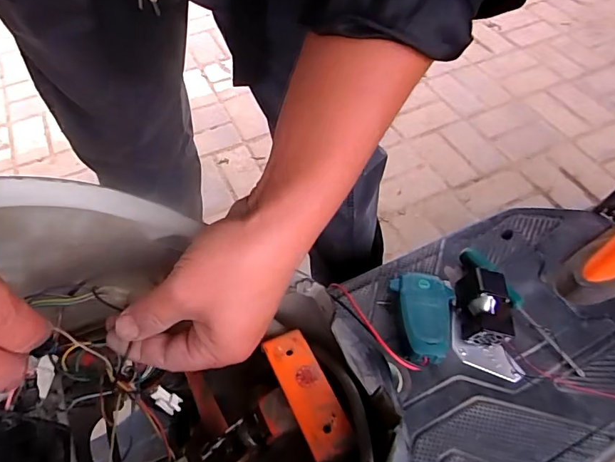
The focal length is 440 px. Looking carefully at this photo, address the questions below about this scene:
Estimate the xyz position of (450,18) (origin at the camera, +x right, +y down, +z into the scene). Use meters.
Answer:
(0.071, -0.106, 0.218)

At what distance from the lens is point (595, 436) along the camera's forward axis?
47.6 centimetres

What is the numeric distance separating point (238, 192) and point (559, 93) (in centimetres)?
92.0

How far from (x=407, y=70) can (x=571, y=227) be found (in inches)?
17.99

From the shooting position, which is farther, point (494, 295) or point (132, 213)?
point (494, 295)

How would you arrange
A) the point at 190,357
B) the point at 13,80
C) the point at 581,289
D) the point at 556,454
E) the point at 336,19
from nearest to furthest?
the point at 336,19, the point at 190,357, the point at 556,454, the point at 581,289, the point at 13,80

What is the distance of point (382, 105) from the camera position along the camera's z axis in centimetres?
23.0

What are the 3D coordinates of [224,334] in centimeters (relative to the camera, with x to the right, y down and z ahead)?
(-4.4, 5.5, 23.2)

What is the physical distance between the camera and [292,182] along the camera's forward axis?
227 mm

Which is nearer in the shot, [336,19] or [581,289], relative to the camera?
[336,19]

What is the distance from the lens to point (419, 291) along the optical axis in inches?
20.86

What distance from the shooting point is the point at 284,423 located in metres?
0.313

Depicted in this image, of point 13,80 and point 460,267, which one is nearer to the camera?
point 460,267

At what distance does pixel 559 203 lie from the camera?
0.988m

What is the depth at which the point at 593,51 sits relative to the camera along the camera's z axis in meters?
1.283

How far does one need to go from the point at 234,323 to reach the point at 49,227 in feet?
0.537

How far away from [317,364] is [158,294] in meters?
0.144

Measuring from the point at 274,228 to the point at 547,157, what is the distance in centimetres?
102.5

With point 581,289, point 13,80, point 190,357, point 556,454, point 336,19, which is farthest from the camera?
point 13,80

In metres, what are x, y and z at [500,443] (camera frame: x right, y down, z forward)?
(0.195, 0.215, 0.454)

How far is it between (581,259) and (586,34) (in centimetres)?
115.6

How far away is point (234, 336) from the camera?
0.235 meters

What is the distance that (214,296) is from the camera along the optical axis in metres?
0.225
